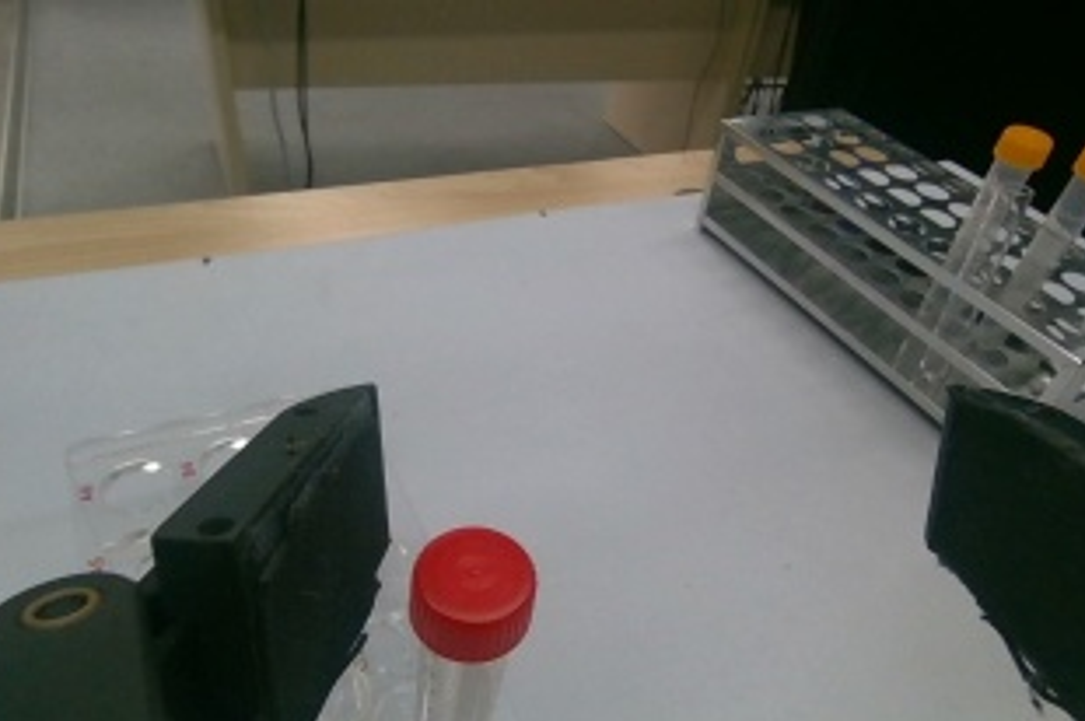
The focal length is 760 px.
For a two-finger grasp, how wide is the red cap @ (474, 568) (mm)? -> I'd put it at 20 mm.
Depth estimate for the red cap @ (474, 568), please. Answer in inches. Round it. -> Close to 5 in.
